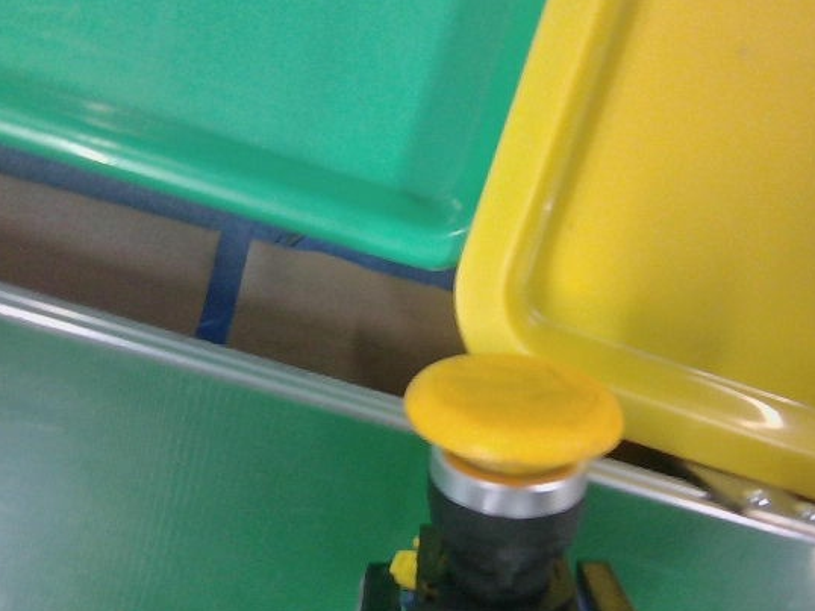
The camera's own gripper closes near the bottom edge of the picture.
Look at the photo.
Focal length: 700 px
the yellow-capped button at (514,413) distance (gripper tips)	56 millimeters
